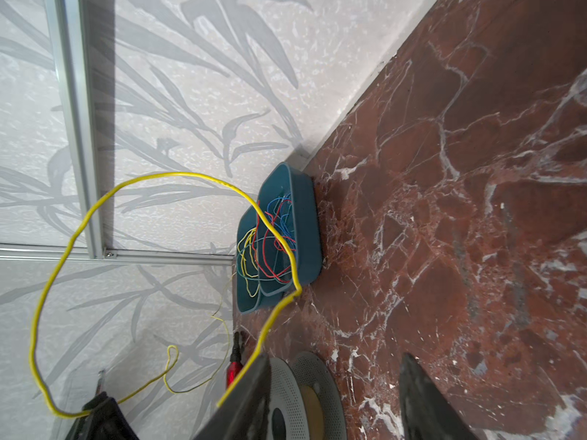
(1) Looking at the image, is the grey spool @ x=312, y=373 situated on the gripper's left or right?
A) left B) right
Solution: A
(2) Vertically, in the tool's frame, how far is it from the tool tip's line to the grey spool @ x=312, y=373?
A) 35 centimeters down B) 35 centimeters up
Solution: A
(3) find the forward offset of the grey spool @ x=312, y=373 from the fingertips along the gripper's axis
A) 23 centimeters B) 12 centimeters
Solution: A
